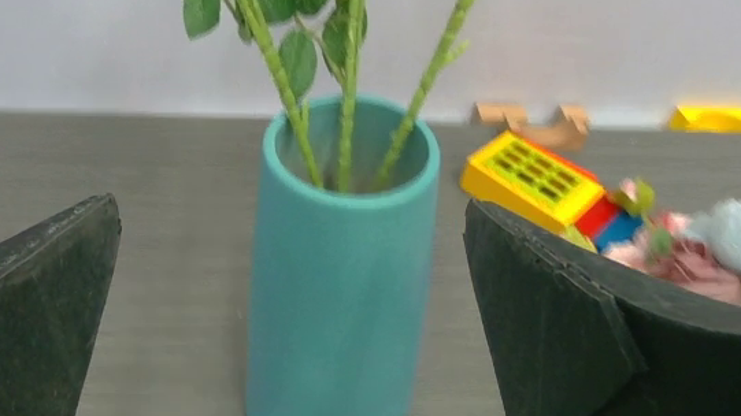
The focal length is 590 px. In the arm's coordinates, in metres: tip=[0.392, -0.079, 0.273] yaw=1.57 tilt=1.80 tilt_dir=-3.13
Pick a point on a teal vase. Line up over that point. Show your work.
Teal vase: at (343, 247)
Where the gripper would land: below the image
Offset right in the image ≈ 0.022 m
Offset up in the image ≈ 0.045 m
Image right, in the arm's axes = (cos(yaw), sin(yaw)) = (cos(1.57), sin(1.57)) = (0.001, 1.000)
Image up, in the arm's axes = (-sin(yaw), cos(yaw)) = (-1.000, 0.001)
Move = offset right * image right + offset up * image up = 0.022 * (0.001, 1.000) + 0.045 * (-1.000, 0.001) = (-0.045, 0.022) m
Goal = tip + move = (0.392, -0.079) + (-0.045, 0.022) = (0.347, -0.057) m
Length of the move = sqrt((-0.045)^2 + 0.022^2) = 0.050 m
Lined up before moving (within 0.02 m)? 0.050 >= 0.02, so no
